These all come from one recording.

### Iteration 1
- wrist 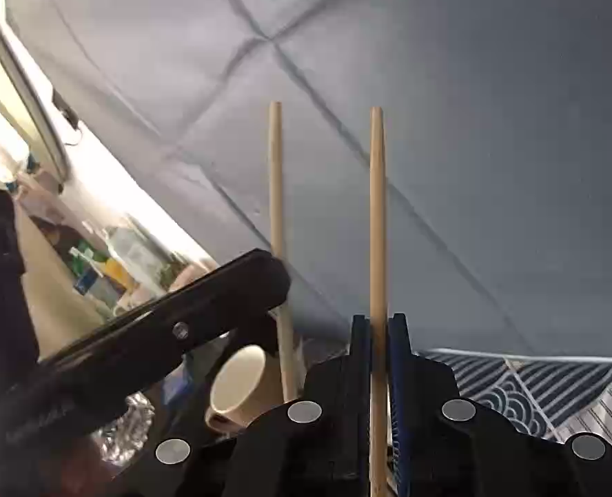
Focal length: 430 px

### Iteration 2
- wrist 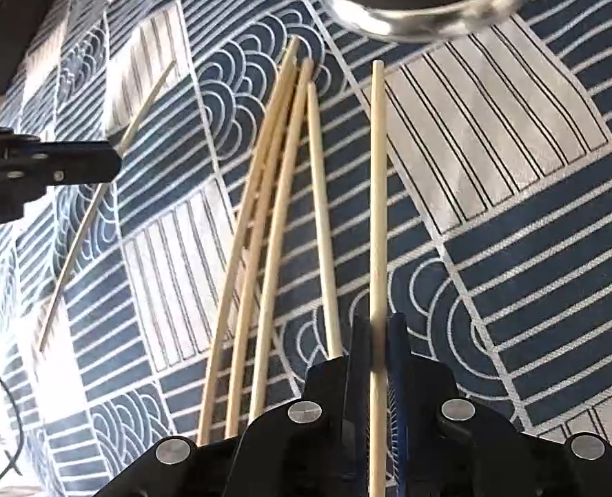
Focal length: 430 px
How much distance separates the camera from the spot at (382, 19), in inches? 6.2
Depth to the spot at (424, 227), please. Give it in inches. 5.6
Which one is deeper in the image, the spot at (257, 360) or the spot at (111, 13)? spot at (111, 13)
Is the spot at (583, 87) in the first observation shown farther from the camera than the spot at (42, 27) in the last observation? no
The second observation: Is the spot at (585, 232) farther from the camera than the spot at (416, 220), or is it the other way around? spot at (416, 220)
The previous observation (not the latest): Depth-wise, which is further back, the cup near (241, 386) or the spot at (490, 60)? cup near (241, 386)
